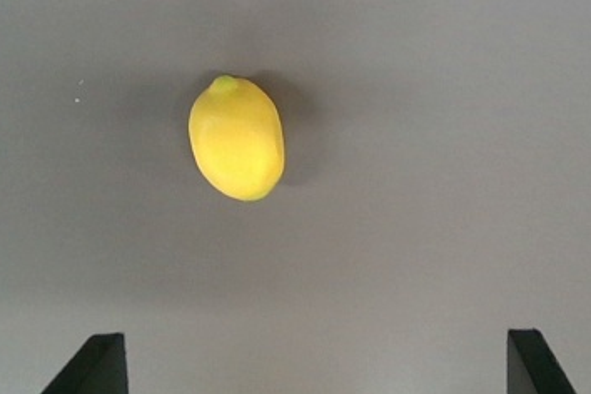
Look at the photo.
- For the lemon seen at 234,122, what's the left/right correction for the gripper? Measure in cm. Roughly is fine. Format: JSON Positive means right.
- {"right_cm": -7}
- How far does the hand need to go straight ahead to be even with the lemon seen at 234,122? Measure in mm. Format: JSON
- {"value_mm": 267}
